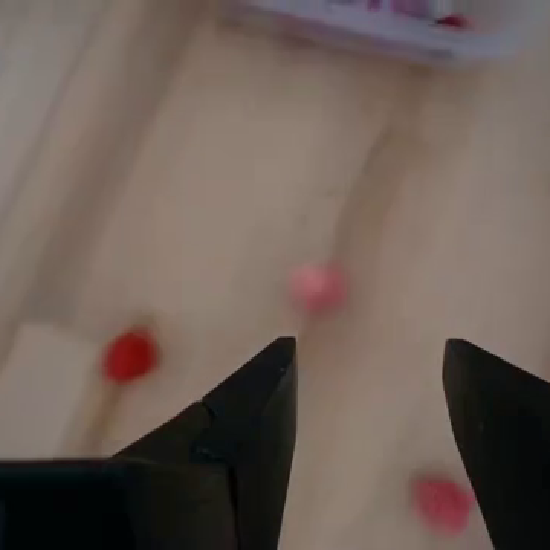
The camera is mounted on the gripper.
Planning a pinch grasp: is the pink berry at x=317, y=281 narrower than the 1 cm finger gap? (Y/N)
N
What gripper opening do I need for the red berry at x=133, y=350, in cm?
2.8
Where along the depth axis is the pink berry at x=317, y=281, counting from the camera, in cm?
25.7
